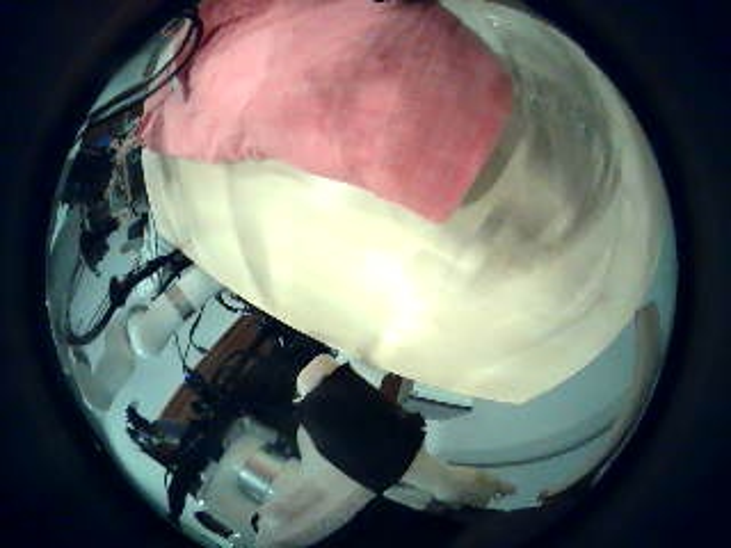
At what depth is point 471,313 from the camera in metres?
0.134

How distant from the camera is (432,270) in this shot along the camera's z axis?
0.414 feet

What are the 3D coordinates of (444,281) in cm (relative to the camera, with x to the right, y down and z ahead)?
(6.6, 1.0, 12.8)

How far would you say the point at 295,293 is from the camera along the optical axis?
8.41 inches

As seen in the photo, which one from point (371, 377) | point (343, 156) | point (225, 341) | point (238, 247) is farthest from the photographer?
point (225, 341)

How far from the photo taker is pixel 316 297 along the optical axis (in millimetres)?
202

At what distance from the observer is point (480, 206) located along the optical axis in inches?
3.48

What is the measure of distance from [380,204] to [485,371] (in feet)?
0.785

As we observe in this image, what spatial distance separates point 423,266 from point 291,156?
0.371 feet

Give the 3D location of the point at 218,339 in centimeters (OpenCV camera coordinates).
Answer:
(-135.1, 66.2, 126.6)

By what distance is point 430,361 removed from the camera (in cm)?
19.6

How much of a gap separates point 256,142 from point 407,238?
4.57 inches

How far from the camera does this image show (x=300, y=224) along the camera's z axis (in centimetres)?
14.8

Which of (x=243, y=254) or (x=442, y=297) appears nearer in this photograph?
(x=442, y=297)

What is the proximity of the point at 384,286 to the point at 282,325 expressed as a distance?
0.359 m

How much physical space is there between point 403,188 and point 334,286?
0.438 feet

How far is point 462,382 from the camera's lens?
0.204 m

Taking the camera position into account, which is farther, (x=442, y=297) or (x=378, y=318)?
(x=378, y=318)

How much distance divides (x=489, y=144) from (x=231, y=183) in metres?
0.221

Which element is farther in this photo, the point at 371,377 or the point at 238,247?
the point at 371,377

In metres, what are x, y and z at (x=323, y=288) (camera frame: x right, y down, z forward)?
(-0.041, 0.021, 0.187)

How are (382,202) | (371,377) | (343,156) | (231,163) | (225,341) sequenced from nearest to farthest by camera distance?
(343,156), (382,202), (231,163), (371,377), (225,341)

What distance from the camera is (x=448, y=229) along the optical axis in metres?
0.105
